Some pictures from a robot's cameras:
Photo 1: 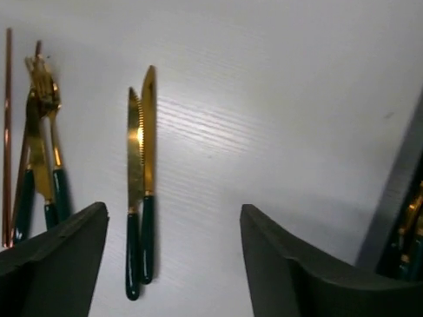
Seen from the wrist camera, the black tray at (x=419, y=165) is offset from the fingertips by 17.0 cm right.
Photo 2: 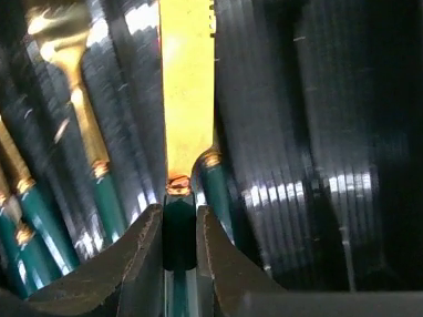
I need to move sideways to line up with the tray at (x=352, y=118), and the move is 8.9 cm right.
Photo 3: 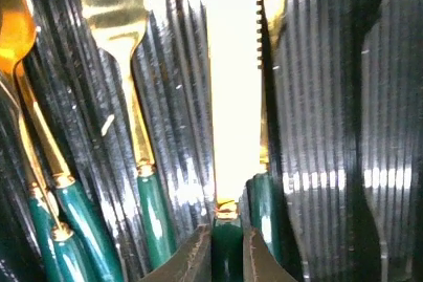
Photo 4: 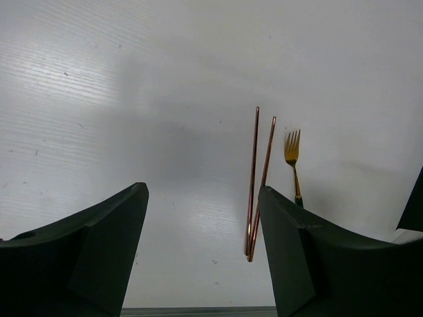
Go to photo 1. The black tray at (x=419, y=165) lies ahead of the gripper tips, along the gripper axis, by 7.3 cm.
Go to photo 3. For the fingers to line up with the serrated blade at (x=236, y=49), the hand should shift 0.4 cm right.
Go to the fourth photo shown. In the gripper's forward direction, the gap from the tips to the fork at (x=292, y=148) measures 17.7 cm.
